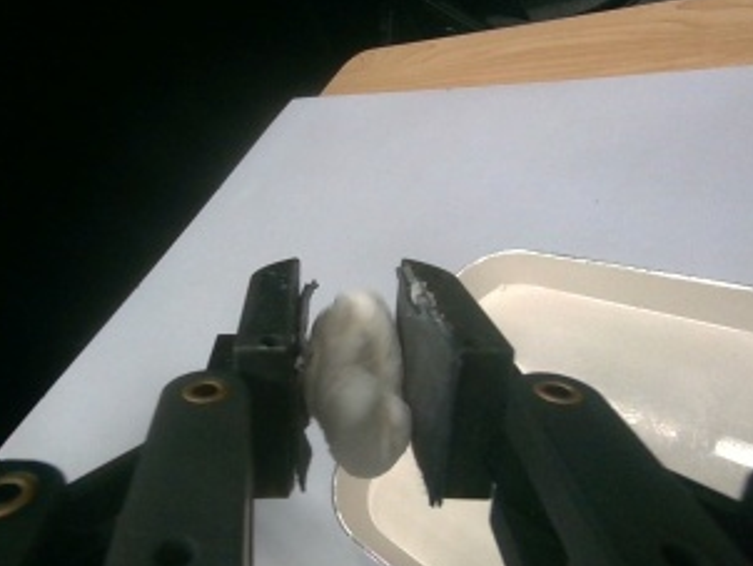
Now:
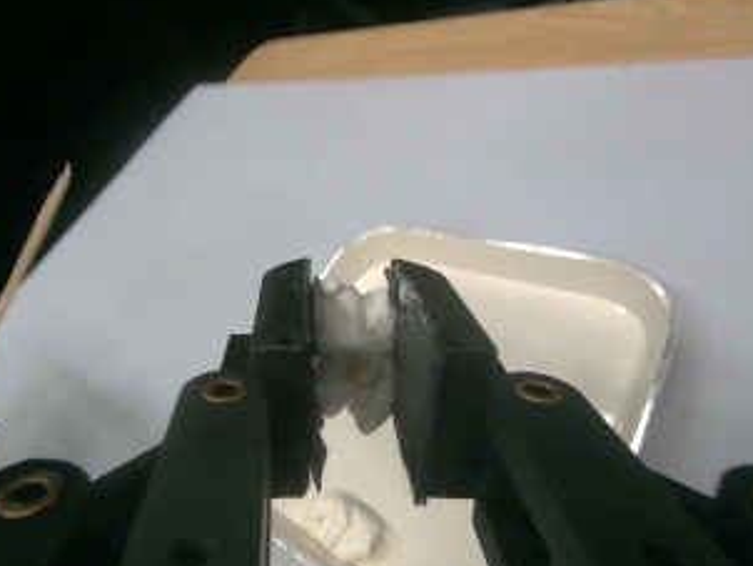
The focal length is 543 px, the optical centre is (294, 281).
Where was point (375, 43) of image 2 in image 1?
[479, 49]
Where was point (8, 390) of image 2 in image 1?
[122, 403]
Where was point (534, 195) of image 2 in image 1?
[680, 215]
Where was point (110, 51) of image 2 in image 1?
[202, 66]
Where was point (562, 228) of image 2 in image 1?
[717, 253]
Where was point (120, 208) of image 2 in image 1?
[222, 225]
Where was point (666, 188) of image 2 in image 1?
out of view
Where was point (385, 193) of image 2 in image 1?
[502, 211]
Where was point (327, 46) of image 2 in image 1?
[427, 53]
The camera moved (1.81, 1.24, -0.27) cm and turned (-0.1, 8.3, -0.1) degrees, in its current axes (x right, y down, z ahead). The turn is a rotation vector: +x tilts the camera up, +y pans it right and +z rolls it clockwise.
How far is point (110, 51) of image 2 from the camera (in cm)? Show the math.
In image 1: (202, 66)
Lens distortion: small
With the camera's turn undone = (202, 66) rotated by (0.1, -8.3, 0.1) degrees = (119, 57)
Shift in x = 119 - 110 = 9 px, too small to triangulate
Depth by eye ~ 99.5 cm
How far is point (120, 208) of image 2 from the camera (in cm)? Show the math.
In image 1: (222, 225)
Lens distortion: small
With the camera's turn undone = (222, 225) rotated by (0.1, -8.3, 0.1) degrees = (140, 222)
Shift in x = 140 - 120 = 20 px
Pixels from centre = 140 - 294 = -154 px
Depth = (focal length * move right - pixels from centre * move ahead) / shift = (543 * 1.81 - (-154) * (-0.27)) / 20 = (982.83 - 41.58) / 20 = 941.25 / 20 = 47.1 cm
